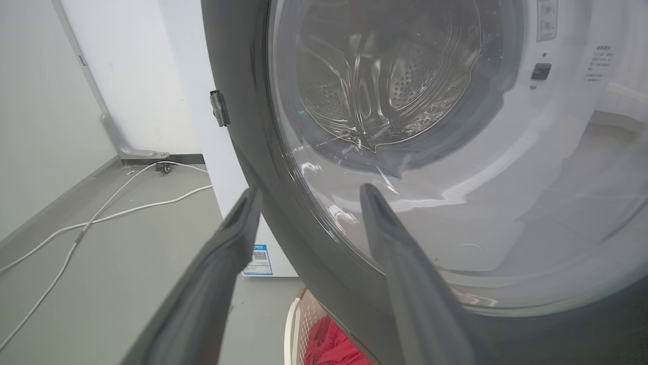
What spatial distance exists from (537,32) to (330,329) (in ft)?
1.82

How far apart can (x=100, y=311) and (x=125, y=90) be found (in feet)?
2.58

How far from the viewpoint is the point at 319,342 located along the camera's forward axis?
440 millimetres

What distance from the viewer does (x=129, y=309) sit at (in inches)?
22.23

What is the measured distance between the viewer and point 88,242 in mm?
745

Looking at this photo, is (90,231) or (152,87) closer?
(90,231)

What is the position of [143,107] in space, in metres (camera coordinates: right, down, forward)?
(-0.709, -0.270, 0.969)

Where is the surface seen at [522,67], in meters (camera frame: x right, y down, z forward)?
(0.279, -0.150, 0.332)

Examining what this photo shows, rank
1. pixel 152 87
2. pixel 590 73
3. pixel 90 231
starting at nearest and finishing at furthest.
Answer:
1. pixel 590 73
2. pixel 90 231
3. pixel 152 87

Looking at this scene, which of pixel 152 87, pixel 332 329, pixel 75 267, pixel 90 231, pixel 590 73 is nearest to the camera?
pixel 590 73

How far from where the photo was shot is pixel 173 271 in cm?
64.8

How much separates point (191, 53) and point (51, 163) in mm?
875

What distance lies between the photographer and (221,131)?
0.38 metres

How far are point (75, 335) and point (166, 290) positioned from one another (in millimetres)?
199

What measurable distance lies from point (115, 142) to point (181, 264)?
28.15 inches

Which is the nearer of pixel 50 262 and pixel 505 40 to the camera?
pixel 505 40

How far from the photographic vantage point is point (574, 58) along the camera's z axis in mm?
311

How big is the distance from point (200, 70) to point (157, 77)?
76.5 centimetres

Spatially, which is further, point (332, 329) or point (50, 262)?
point (50, 262)

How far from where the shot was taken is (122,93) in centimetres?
94.0

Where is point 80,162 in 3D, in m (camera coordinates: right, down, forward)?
(-0.890, -0.047, 0.882)

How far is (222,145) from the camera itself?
1.281 ft

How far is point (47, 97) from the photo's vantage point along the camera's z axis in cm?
76.0
